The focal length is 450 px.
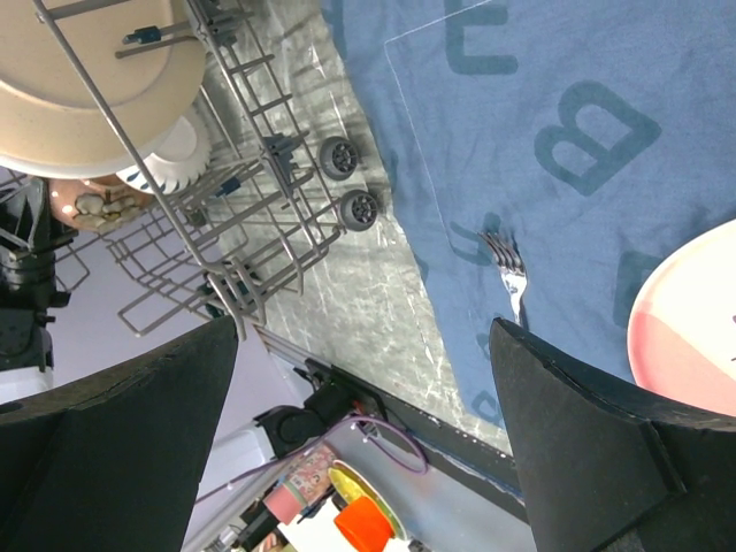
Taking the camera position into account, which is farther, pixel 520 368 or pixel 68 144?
pixel 68 144

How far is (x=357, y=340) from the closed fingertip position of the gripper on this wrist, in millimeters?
459

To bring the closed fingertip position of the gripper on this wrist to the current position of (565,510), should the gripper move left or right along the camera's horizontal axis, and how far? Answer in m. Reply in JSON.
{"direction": "right", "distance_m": 0.043}

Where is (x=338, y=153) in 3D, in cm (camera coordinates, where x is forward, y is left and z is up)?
(36.1, 3.1, 9.6)

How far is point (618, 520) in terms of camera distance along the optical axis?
71 millimetres

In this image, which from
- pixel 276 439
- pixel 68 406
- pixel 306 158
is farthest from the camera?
pixel 276 439

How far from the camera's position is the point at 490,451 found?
50.0cm

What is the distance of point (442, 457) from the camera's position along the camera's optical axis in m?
0.601

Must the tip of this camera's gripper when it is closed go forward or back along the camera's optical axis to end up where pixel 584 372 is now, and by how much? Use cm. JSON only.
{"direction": "back", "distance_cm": 5.3}

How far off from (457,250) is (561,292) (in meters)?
0.085

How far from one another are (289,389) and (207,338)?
940 millimetres

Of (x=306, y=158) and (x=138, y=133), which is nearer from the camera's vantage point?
(x=138, y=133)

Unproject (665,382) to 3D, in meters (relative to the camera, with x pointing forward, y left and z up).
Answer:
(0.268, -0.173, -0.065)

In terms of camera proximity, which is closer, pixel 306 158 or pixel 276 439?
pixel 306 158

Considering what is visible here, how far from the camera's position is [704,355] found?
241 mm

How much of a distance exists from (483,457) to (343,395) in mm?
260

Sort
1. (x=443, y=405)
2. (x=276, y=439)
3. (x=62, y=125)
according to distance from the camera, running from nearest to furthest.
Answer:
(x=62, y=125) < (x=443, y=405) < (x=276, y=439)

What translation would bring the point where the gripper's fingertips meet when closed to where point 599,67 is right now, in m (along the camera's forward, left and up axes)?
(0.055, -0.107, 0.113)

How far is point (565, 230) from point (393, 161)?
13.9 cm

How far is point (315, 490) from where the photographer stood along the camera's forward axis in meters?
0.996

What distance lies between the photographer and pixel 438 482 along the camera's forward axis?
2.171ft

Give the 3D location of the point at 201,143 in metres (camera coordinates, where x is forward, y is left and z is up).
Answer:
(0.509, 0.199, 0.148)

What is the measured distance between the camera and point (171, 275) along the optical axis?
813mm

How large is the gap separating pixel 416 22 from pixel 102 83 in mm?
211

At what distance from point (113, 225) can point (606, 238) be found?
0.527 meters

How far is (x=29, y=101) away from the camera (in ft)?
0.893

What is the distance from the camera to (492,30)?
0.767 feet
